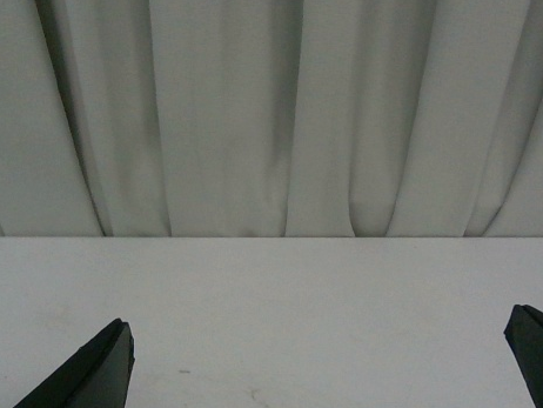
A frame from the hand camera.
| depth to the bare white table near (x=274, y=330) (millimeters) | 461 |
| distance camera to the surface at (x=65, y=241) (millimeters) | 594 |
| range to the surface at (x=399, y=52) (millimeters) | 472 |
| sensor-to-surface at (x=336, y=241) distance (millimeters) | 599 |
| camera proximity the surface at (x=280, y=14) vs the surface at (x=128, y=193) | surface at (x=280, y=14) |
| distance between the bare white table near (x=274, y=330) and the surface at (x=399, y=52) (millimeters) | 304 |
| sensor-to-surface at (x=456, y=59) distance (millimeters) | 453 |
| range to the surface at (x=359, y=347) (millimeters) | 442 |
